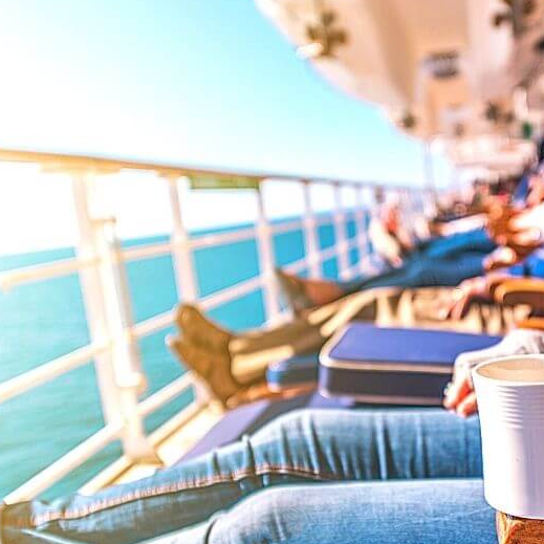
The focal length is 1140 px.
| the railing post near <110, 322> depth | 3.90 meters |
| camera depth of the spot at <401, 535> | 1.95 meters |
| depth at the blue cushion near <392, 363> | 2.70 meters |
| the blue cushion near <392, 363> ↔ the railing post near <110, 322> distance | 1.41 meters |
| distance from camera to the spot at <349, 439> | 2.25 meters |
| farther item, the spot at <103, 246> vs the spot at <354, 461> | The spot at <103, 246> |
